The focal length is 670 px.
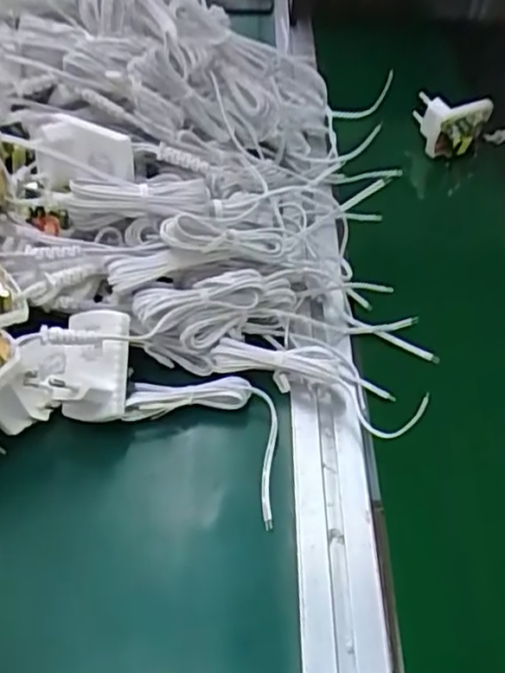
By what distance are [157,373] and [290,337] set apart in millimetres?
86

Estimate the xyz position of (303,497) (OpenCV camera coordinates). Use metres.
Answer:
(0.027, 0.086, 0.345)

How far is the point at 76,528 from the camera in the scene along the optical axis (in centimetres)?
34.0

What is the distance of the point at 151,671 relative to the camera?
0.947 ft

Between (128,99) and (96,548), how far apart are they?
284 millimetres

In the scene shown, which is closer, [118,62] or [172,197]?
[172,197]

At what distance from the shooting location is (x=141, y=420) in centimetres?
38.0

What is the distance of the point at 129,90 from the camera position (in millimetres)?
452

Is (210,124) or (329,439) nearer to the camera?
(329,439)

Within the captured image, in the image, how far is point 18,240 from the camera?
401mm

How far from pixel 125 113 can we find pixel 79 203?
0.079 m

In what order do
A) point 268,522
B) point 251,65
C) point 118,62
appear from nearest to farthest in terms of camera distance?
point 268,522 → point 118,62 → point 251,65

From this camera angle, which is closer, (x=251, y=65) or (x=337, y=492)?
(x=337, y=492)

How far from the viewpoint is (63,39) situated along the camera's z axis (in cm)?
46.0

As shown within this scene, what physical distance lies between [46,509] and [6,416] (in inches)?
2.09

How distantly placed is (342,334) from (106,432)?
16.1cm

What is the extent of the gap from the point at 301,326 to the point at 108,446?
14.0 centimetres

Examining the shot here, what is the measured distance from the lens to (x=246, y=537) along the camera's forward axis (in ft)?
1.078

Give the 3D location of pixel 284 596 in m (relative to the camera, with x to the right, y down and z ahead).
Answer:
(0.015, 0.125, 0.305)

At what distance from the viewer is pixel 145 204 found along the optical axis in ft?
1.311

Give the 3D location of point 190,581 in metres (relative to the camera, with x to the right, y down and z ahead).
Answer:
(-0.031, 0.121, 0.318)

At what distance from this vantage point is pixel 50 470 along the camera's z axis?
364mm

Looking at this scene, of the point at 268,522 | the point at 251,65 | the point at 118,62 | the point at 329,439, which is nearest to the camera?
the point at 268,522
